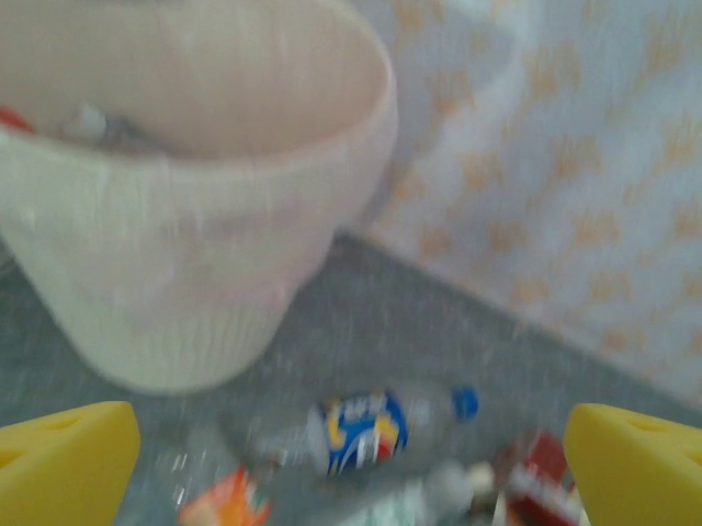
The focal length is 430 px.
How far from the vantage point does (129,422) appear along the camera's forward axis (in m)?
0.092

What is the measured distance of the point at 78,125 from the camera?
34.7 cm

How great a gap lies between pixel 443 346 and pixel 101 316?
38.0cm

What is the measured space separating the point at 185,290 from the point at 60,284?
0.077 meters

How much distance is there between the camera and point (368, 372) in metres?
0.477

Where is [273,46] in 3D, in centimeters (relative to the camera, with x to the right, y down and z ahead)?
(-6.1, -18.4, 36.2)

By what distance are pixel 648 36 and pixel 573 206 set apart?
174 mm

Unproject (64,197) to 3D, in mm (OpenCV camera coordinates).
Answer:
(-113, -27, 172)

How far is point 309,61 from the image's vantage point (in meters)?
0.348

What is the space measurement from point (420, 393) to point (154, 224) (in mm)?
318

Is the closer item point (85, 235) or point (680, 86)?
point (85, 235)

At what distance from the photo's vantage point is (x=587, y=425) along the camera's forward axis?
8.6cm

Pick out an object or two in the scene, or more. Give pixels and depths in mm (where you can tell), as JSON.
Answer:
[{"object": "bin", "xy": [166, 330], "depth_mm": 285}, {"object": "thin pinkish film", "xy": [221, 242]}]

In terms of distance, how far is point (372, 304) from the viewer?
534mm

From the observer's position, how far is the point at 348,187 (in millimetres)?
236

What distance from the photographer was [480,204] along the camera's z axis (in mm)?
517

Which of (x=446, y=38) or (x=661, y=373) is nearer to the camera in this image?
(x=446, y=38)
